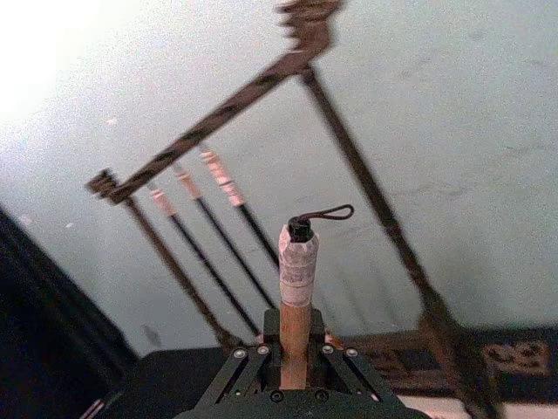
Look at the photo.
Find the distance between the surface at (65, 30) and the camera.
[A] 45.6 cm [B] 79.1 cm [C] 15.2 cm [D] 26.3 cm
A
depth from camera for the surface at (138, 321)
[A] 120.7 cm [B] 40.2 cm [C] 83.7 cm [D] 58.0 cm
C
How much more distant than the surface at (413, 72) is the surface at (173, 12)?
[A] 39.6 cm [B] 3.8 cm [C] 8.2 cm [D] 18.1 cm
C
Please report the distance between the lens and the surface at (404, 19).
[A] 27.1 cm [B] 3.6 cm [C] 7.0 cm [D] 13.8 cm
A
Please determine how far apart the surface at (413, 72) and the surface at (173, 12) are.
[A] 52.9 cm [B] 26.1 cm
B
What's the range from the camera to the surface at (469, 229)?
[A] 146.2 cm [B] 70.0 cm [C] 33.5 cm
C
Guess how far the surface at (129, 265) is from the lens.
[A] 105.3 cm [B] 156.1 cm [C] 71.0 cm
C
